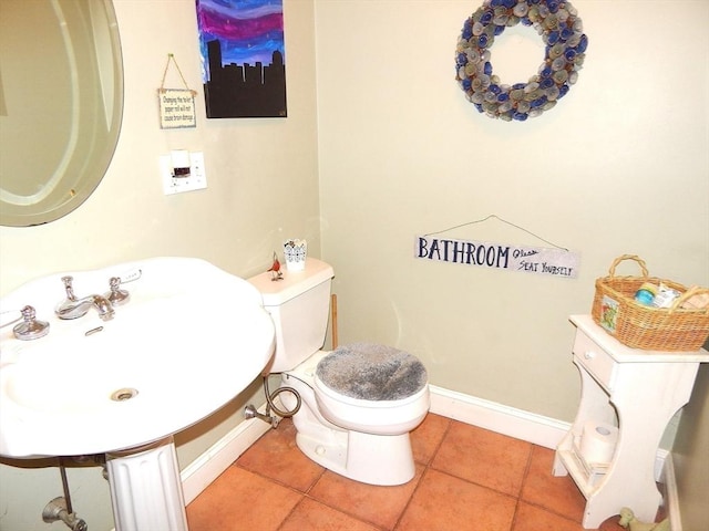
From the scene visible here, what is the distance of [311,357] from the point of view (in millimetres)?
1920

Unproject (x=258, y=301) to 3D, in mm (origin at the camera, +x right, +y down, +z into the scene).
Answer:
(-274, 103, 1344)

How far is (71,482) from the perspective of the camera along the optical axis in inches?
51.1

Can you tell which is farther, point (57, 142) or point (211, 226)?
point (211, 226)

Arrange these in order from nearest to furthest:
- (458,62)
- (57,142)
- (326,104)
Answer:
(57,142) → (458,62) → (326,104)

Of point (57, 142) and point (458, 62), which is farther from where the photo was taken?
point (458, 62)

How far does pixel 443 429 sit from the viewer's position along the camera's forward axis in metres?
2.10

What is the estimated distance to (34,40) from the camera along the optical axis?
1086mm

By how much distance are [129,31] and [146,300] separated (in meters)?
0.72

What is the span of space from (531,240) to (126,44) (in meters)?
1.46

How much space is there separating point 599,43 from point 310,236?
131cm

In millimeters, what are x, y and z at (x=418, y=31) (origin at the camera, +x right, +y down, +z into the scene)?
(239, -879, 1760)

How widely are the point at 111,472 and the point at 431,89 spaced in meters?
1.61

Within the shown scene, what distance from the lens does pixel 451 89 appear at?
5.76 feet

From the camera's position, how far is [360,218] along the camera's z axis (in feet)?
6.83

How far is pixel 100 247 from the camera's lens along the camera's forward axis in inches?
50.5

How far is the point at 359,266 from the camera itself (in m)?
2.15

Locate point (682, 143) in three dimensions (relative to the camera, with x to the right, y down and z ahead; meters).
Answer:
(1.04, -0.39, 1.48)

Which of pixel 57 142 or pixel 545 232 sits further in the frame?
pixel 545 232

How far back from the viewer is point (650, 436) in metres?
1.49

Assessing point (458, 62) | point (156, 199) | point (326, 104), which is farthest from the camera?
point (326, 104)

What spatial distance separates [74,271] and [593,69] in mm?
1667

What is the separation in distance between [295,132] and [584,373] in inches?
56.9
